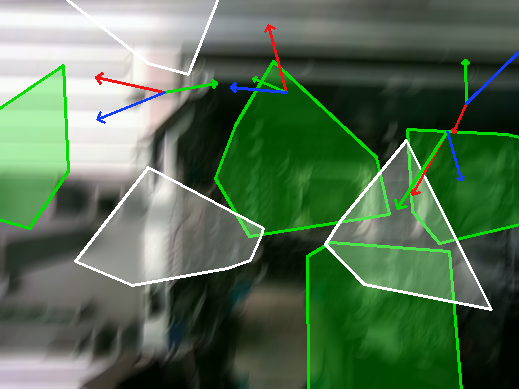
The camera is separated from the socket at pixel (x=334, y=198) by 14.3 inches.
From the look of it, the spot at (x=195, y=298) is 11.7 inches from the camera.
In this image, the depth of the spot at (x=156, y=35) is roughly 14.9 inches.
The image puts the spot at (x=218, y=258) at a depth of 14.2 inches.
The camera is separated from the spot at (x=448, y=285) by 14.5 inches.
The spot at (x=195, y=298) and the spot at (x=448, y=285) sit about 11.3 inches from each other.
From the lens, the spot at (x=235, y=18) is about 15.0 inches away.
